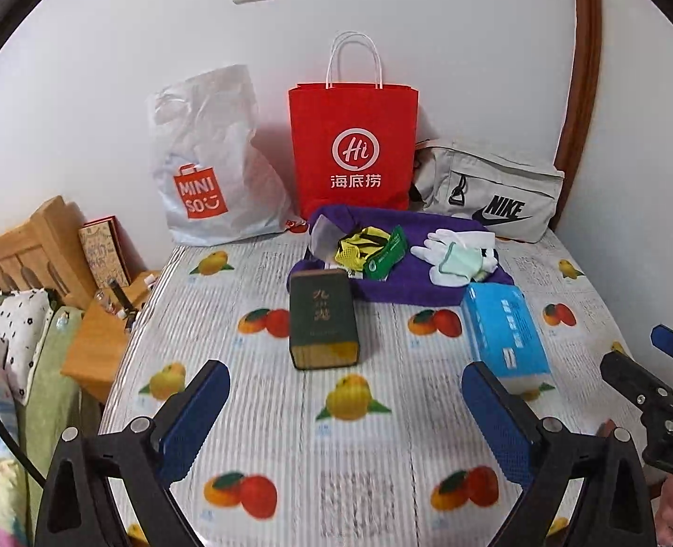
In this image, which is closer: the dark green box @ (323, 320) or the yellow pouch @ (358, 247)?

dark green box

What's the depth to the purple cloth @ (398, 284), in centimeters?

40.8

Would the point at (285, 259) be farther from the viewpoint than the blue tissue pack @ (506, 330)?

yes

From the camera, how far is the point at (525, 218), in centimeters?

51.3

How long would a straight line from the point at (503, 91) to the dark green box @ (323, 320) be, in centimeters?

65.9

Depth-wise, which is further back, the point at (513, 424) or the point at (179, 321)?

point at (179, 321)

